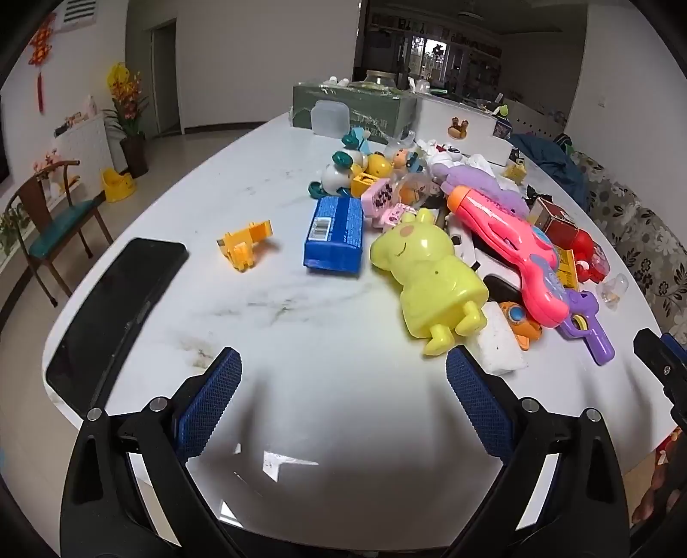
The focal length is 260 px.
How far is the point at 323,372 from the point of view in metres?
0.144

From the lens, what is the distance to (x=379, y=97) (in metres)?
0.387

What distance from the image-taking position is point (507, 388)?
0.074 meters

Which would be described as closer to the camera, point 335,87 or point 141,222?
point 141,222

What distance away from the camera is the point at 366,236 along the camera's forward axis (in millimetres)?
236

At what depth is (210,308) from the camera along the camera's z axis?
166 millimetres

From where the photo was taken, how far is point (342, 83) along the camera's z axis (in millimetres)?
469

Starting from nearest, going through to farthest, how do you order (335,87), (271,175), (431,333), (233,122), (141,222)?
(431,333) < (141,222) < (271,175) < (335,87) < (233,122)

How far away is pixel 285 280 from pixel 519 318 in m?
0.170

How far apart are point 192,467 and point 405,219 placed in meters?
0.205

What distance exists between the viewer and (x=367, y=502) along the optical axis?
9.4cm

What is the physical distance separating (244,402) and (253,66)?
3.474 meters

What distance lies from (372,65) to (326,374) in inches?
200.24

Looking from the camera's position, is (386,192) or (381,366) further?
(386,192)

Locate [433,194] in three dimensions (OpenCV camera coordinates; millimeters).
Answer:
(95, -93, 267)

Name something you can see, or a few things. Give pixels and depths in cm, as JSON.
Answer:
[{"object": "yellow pig toy", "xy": [425, 275], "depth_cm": 14.4}, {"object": "flat blue wrapper box", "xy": [334, 234], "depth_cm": 19.1}]

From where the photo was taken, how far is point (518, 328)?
153 mm

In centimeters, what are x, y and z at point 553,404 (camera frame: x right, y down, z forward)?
(14.9, 9.0, 12.9)
